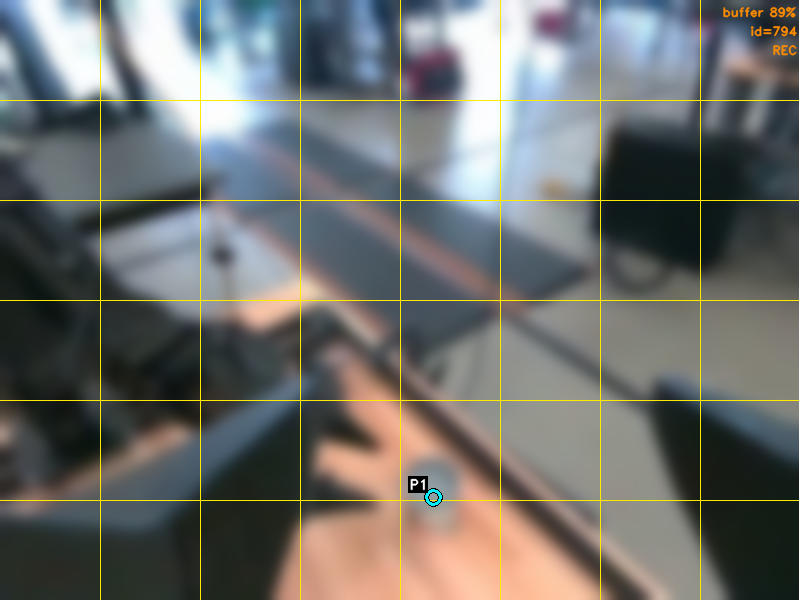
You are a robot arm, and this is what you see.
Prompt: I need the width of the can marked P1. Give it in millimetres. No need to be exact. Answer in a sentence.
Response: The estimated width of the can marked P1 is 59mm.

